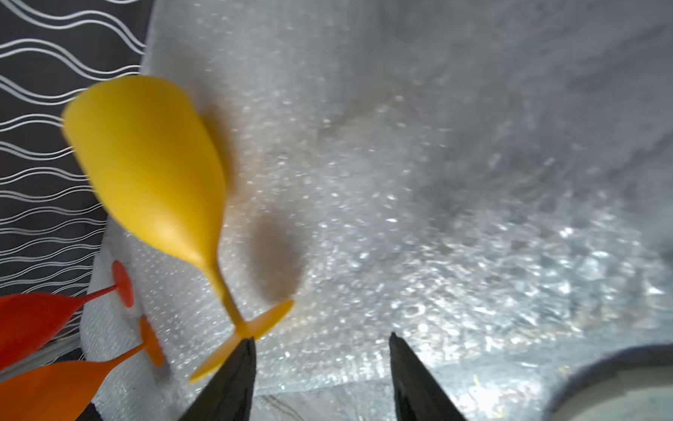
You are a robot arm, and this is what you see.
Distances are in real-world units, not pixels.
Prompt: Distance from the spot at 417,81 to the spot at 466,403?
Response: 15.3 centimetres

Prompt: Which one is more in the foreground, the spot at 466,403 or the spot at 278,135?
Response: the spot at 466,403

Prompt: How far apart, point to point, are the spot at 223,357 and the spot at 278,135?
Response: 12.9 centimetres

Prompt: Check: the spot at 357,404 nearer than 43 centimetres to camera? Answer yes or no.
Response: yes

